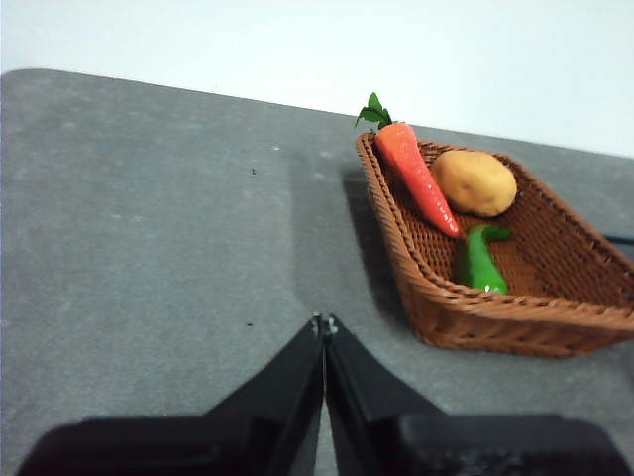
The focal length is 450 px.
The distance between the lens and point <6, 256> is 31 cm.
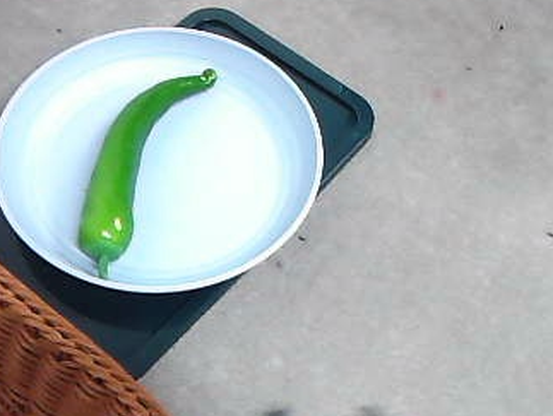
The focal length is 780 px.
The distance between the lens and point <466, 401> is 44 cm.
